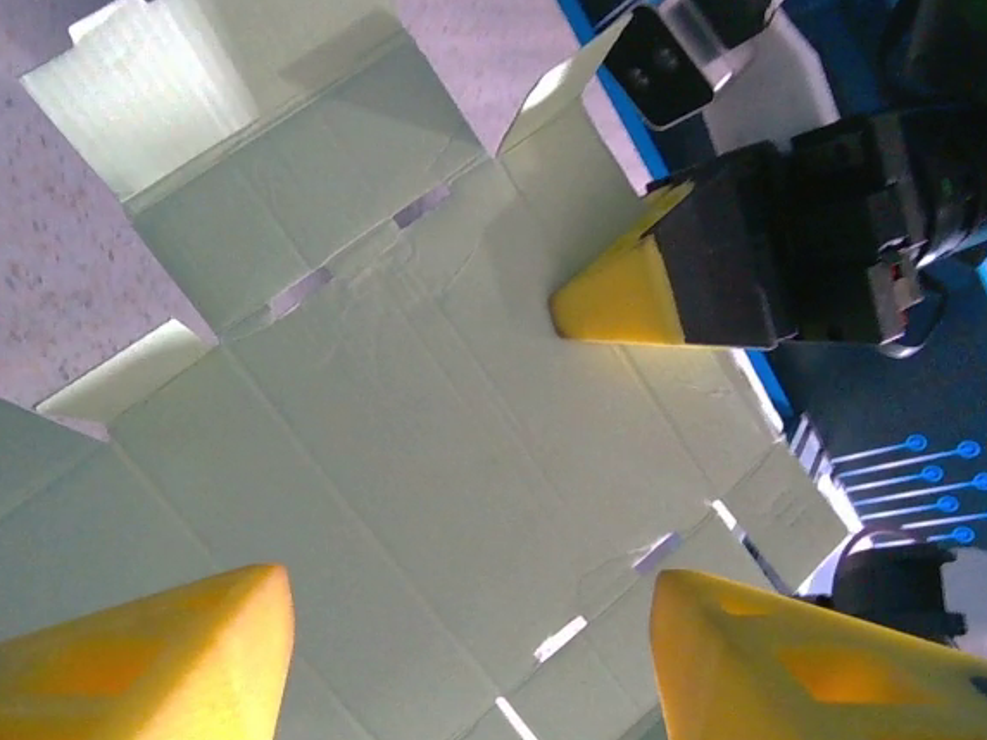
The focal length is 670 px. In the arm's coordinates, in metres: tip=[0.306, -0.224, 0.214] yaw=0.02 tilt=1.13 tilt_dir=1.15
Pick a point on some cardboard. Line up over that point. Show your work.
Cardboard: at (458, 475)
Where the gripper would land: (74, 661)
Offset right in the picture ≈ 0.064 m
Offset up in the picture ≈ 0.051 m
Picture right, in the arm's axes = (cos(yaw), sin(yaw)) = (cos(0.02), sin(0.02)) = (1.000, 0.020)
Picture up, in the arm's axes = (-sin(yaw), cos(yaw)) = (-0.020, 1.000)
Move = offset right × picture right + offset up × picture up = 0.064 × (1.000, 0.020) + 0.051 × (-0.020, 1.000) = (0.063, 0.052) m
Target = tip + move = (0.306, -0.224) + (0.063, 0.052) = (0.369, -0.172) m
Distance to move = √(0.063² + 0.052²) = 0.082 m
Already lined up (within 0.02 m)? 0.082 ≥ 0.02, so no
